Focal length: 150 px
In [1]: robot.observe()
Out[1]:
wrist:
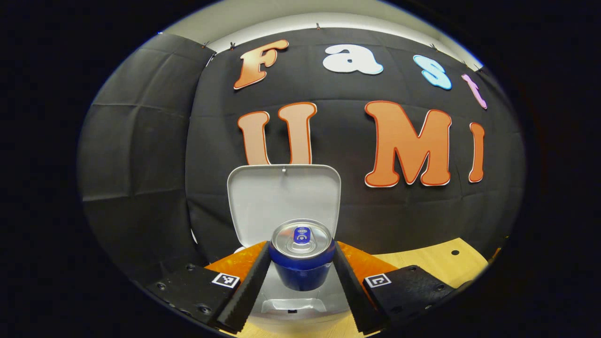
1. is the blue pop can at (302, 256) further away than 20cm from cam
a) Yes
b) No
b)
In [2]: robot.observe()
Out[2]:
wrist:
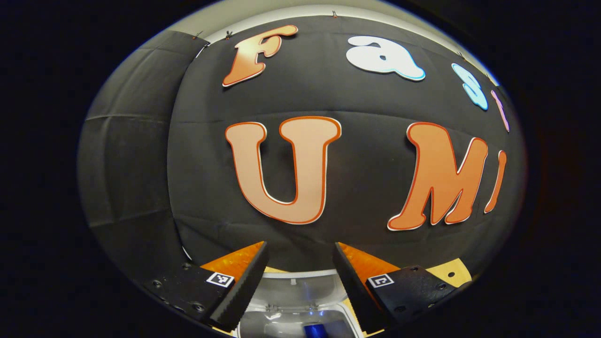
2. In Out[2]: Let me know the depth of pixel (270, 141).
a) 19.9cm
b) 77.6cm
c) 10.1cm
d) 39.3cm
d)
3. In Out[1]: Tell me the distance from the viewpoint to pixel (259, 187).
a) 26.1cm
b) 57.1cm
a)
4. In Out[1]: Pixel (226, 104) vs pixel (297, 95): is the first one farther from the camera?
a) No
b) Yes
b)
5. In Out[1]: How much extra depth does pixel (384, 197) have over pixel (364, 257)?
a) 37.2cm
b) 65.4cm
a)
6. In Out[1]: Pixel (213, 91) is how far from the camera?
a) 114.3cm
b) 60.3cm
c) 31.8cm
b)
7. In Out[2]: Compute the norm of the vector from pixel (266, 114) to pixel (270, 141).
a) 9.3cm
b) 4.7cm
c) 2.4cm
a)
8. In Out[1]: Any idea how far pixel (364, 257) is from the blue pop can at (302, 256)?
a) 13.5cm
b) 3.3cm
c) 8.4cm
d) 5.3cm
d)
